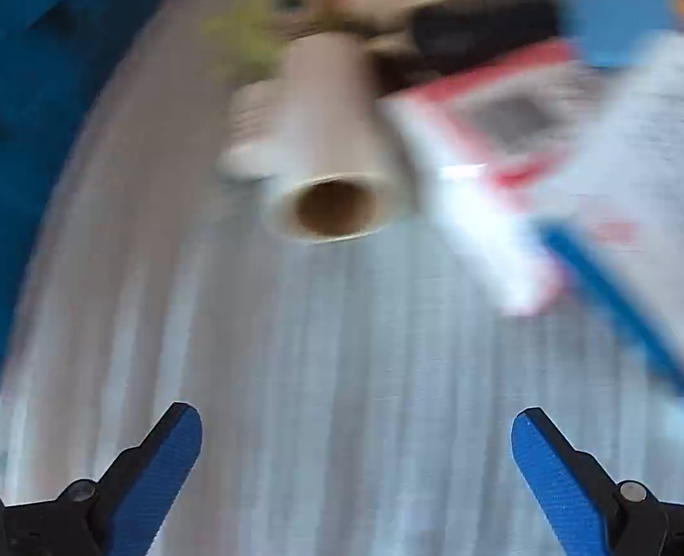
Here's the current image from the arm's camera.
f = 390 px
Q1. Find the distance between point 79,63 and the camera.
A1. Maybe 0.225 metres.

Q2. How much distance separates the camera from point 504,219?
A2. About 0.110 metres from the camera.

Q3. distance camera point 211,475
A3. The camera is 0.135 metres from point 211,475.

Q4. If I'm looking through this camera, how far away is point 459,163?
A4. That's 0.115 metres.

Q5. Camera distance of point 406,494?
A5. It's roughly 0.119 metres from the lens.

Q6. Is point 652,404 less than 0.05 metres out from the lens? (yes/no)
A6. no

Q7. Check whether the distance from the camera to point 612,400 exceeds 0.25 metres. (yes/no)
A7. no

